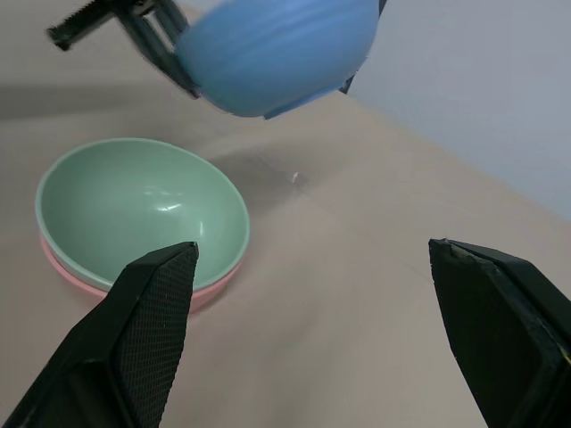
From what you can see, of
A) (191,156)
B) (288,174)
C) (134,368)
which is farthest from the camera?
(288,174)

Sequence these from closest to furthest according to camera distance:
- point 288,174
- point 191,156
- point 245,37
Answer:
1. point 245,37
2. point 191,156
3. point 288,174

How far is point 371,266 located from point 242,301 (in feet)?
0.478

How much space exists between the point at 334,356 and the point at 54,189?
0.728 feet

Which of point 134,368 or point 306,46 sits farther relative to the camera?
point 306,46

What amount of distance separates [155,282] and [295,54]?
174mm

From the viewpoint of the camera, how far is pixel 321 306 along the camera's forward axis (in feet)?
0.955

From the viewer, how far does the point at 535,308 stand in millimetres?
63

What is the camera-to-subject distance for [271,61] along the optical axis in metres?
0.206

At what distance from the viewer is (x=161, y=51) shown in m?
0.239

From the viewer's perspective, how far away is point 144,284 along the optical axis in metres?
0.070

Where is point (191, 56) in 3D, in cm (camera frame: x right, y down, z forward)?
(-5.7, -10.0, 22.1)

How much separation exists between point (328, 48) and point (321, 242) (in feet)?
0.628

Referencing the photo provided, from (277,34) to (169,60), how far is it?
8.4 cm

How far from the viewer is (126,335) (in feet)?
0.197

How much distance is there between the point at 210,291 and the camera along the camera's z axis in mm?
237

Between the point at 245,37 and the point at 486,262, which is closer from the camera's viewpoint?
the point at 486,262

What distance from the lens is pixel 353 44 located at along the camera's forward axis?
8.63 inches

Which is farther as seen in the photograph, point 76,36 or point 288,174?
point 288,174

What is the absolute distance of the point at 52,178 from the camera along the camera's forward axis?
0.215m

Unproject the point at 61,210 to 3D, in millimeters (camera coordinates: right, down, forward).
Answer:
(-140, -2, 223)

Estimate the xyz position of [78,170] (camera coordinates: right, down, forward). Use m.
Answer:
(-0.138, -0.030, 0.239)

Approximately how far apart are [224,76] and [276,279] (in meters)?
0.163
